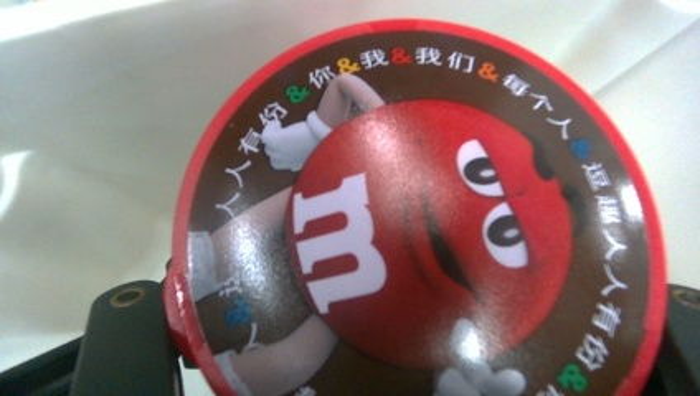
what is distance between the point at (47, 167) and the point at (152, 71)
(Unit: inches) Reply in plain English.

Straight-line distance, the point at (47, 167) to the point at (152, 71): 1.3 inches.

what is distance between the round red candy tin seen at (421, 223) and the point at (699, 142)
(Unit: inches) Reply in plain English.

Straight-line distance, the round red candy tin seen at (421, 223) to the point at (699, 142): 4.3 inches.

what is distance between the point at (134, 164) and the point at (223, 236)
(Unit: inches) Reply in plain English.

Straight-line distance, the point at (134, 164) to the point at (223, 236): 2.3 inches.

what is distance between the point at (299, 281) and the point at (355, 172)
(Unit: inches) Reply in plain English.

Straight-line distance, the point at (299, 281) to the point at (355, 172): 0.5 inches.

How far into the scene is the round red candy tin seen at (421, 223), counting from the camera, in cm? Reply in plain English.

The estimated depth of the round red candy tin seen at (421, 223) from the camera is 4.0 centimeters.

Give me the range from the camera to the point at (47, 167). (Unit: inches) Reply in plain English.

From the viewpoint of this photo, the point at (47, 167) is 2.9 inches away.

